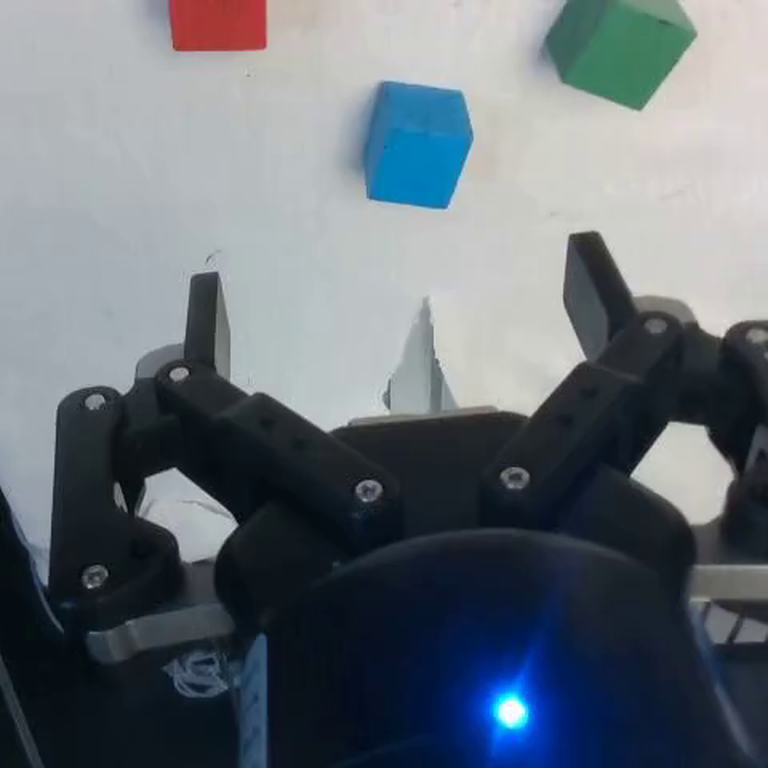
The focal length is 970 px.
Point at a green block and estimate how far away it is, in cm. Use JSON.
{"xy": [621, 50], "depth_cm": 50.0}
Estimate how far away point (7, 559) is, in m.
1.226
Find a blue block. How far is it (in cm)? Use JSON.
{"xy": [416, 143], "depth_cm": 54.1}
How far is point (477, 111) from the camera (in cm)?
58.3
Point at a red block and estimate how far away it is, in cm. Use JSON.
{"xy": [216, 24], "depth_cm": 49.6}
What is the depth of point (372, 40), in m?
0.552
